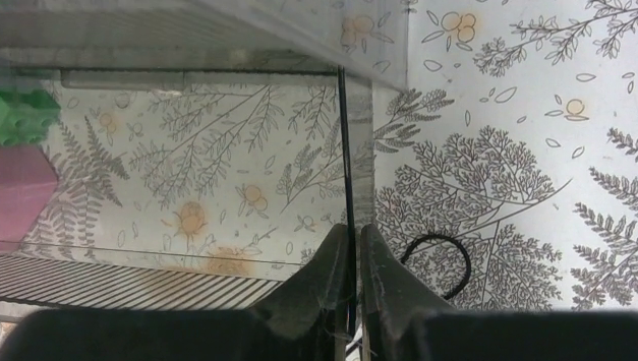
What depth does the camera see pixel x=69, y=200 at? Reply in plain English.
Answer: Pixel x=69, y=200 is at a depth of 30.4 centimetres.
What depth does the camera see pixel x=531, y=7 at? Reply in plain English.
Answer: Pixel x=531, y=7 is at a depth of 19.8 centimetres.
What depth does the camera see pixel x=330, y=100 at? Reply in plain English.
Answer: Pixel x=330, y=100 is at a depth of 23.6 centimetres.
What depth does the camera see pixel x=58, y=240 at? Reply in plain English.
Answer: Pixel x=58, y=240 is at a depth of 31.2 centimetres.
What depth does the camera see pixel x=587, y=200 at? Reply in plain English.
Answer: Pixel x=587, y=200 is at a depth of 19.9 centimetres.
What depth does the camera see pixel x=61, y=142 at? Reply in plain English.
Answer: Pixel x=61, y=142 is at a depth of 30.1 centimetres.
